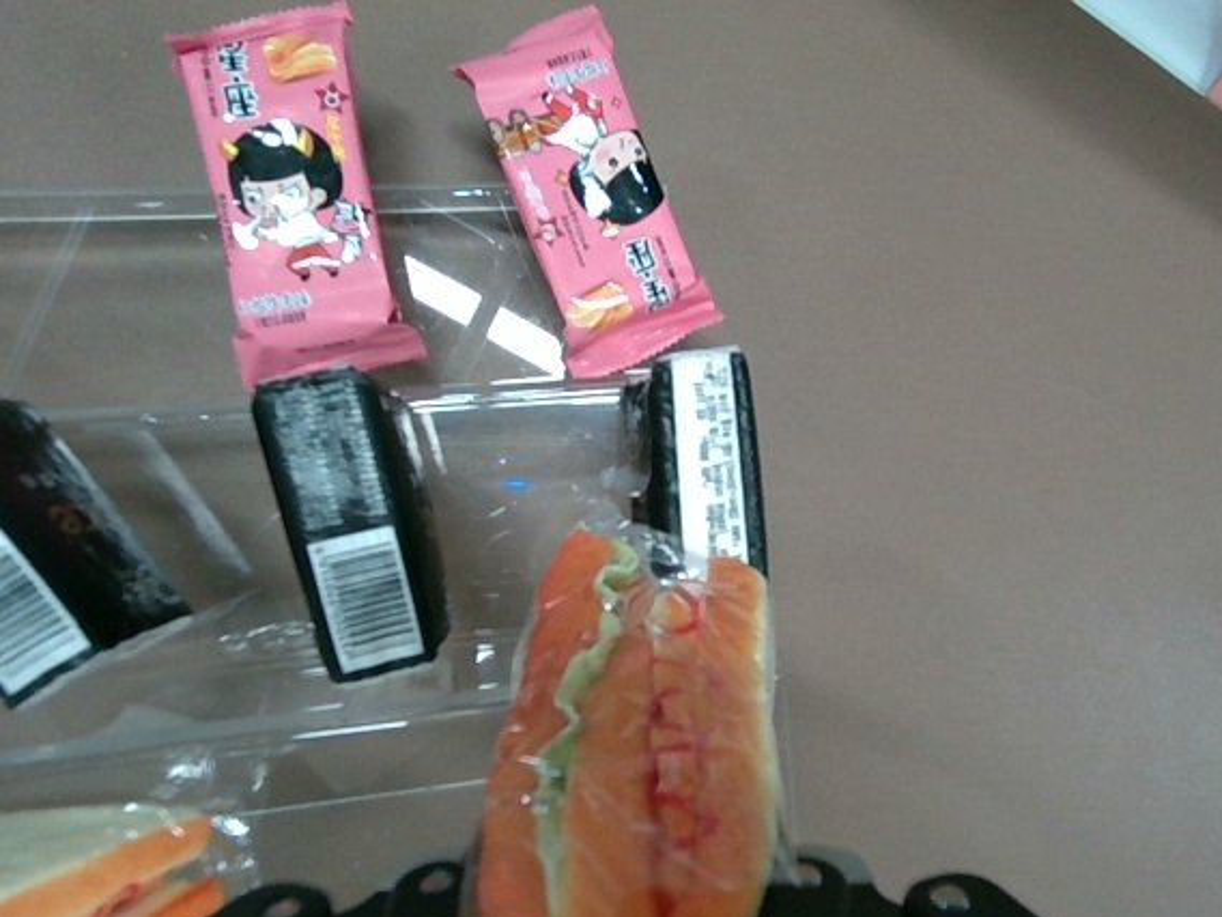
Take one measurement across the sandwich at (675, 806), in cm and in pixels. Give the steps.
Real span ~ 4.0 cm
Edges: (492, 772), (777, 826)
Span in pixels = sqrt((777 - 492)**2 + (826 - 772)**2) = 290 px
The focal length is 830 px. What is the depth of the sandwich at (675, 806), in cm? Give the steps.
Depth = focal length * real span / span in pixels = 830 * 4.0 / 290 = 11.4 cm
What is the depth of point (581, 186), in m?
0.278
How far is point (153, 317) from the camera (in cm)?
31.3
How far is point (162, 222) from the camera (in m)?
0.312
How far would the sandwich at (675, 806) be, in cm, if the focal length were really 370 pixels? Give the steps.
Depth = focal length * real span / span in pixels = 370 * 4.0 / 290 = 5.1 cm
